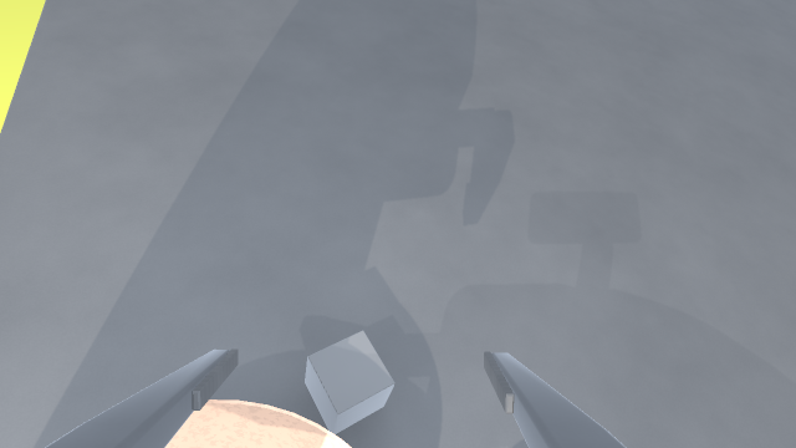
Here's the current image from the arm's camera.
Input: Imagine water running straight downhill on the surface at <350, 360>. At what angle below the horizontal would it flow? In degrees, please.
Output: 0
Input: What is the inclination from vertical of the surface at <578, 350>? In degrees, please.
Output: 90
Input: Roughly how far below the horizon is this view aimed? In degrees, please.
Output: 49
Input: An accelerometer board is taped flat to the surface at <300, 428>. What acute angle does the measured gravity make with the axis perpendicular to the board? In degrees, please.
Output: 81
